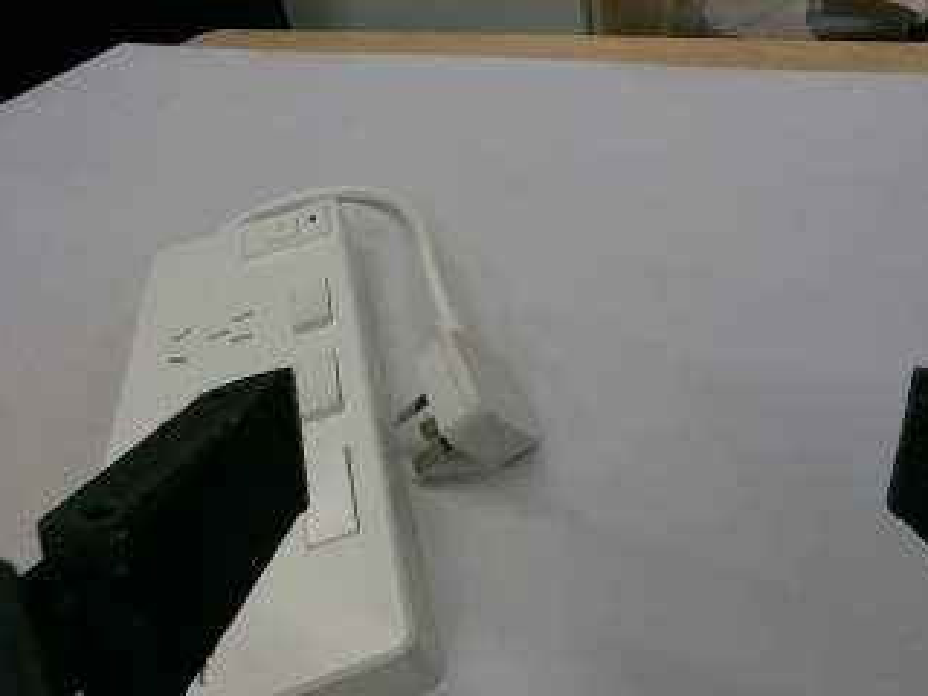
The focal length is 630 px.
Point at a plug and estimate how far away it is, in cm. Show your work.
Location: (482, 427)
Opposite edges: (424, 385), (502, 463)
Apparent size = √((502 - 424)² + (463 - 385)²) = 110 px
Actual size ≈ 3.4 cm
Depth = focal length · actual size / apparent size = 630 · 3.4 / 110 = 19.5 cm
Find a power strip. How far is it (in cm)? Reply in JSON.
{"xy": [250, 303], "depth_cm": 24.1}
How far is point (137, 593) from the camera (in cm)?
6.0
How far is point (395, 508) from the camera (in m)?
0.173
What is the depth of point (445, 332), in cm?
20.9
